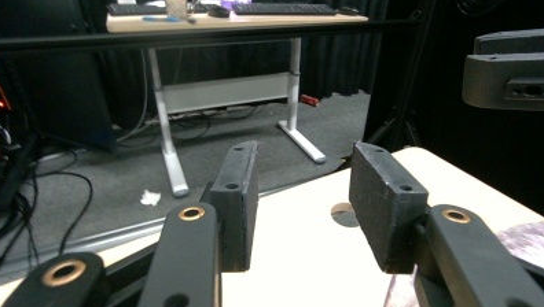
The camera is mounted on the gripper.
The spot at x=311, y=34 is it farther from camera than the spot at x=360, y=87?
=> Nope
What distance is the spot at x=508, y=118 from the camera at? Round it.
=> 1.05 m
Is the spot at x=543, y=126 more distant from the camera than 0.7 m?
=> Yep
Work out how far the spot at x=504, y=143 is from the camera's viewpoint. Round it.
=> 1.07 m
Checking: how far is the spot at x=0, y=6 from my camera right now? Round it.
=> 1.26 m
